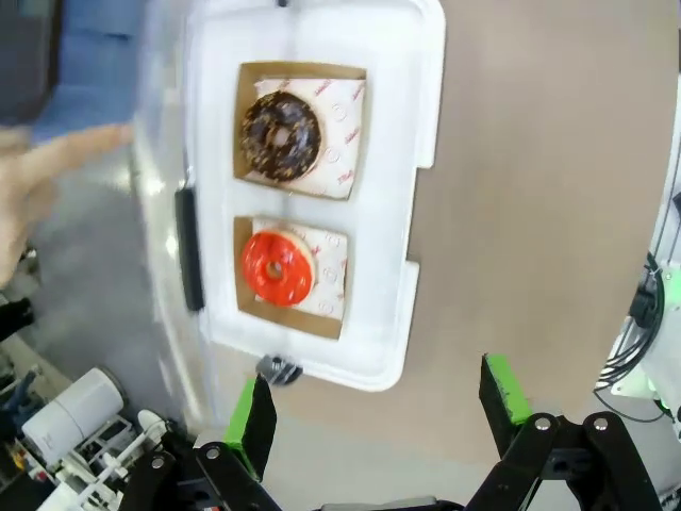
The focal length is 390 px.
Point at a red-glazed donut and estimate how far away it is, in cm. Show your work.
Pixel: (278, 263)
Edge pixels: (278, 231), (278, 305)
Apparent size = 305 - 231 = 74 px
True size ≈ 8.8 cm
Distance from the camera = focal length × true size / apparent size = 390 × 8.8 / 74 = 46.4 cm
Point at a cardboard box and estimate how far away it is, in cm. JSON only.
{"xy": [253, 71], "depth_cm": 37.7}
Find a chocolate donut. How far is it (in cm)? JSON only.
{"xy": [280, 127], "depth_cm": 37.8}
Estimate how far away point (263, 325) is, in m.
0.487
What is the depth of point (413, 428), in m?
0.501
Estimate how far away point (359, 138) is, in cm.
37.9
